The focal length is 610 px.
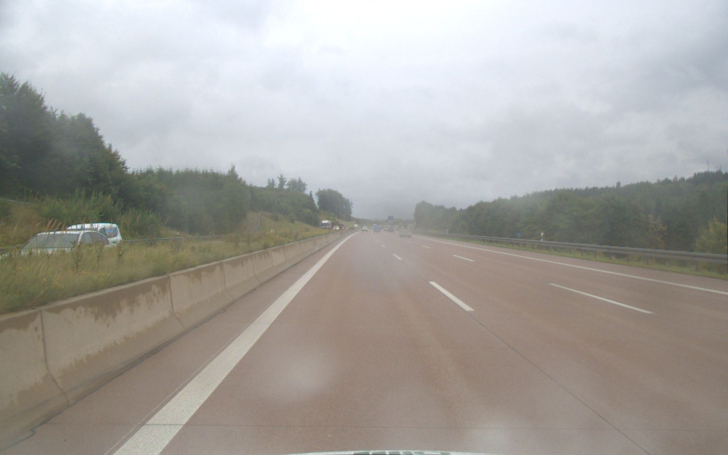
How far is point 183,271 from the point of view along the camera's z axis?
954 cm

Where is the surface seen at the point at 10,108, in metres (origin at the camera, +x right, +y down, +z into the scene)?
(-37.90, -11.60, 64.63)

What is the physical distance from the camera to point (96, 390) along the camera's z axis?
18.1 feet

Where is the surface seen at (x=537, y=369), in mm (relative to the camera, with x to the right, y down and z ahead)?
(1863, 1539, 6797)

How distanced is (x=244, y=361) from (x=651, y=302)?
9778 mm

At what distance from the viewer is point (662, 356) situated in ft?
24.8

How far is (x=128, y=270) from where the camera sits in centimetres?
771

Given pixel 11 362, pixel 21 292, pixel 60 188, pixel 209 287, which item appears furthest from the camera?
pixel 60 188

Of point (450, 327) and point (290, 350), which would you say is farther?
point (450, 327)

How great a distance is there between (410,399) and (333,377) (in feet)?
3.32

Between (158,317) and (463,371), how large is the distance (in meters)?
3.94

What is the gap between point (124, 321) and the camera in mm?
6757

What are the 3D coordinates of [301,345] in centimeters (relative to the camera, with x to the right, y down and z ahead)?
(-90, 151, 801)

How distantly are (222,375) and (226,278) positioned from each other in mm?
5759

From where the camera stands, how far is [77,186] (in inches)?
3015

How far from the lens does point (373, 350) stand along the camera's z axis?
300 inches

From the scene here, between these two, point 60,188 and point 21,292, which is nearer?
point 21,292

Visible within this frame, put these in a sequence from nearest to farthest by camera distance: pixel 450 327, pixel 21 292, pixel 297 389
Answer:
1. pixel 21 292
2. pixel 297 389
3. pixel 450 327

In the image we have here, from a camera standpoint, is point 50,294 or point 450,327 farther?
point 450,327

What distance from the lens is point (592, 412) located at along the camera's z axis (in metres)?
5.19

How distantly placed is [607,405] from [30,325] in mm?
4851

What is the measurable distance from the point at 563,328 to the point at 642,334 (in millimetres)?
1134

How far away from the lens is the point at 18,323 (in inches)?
184
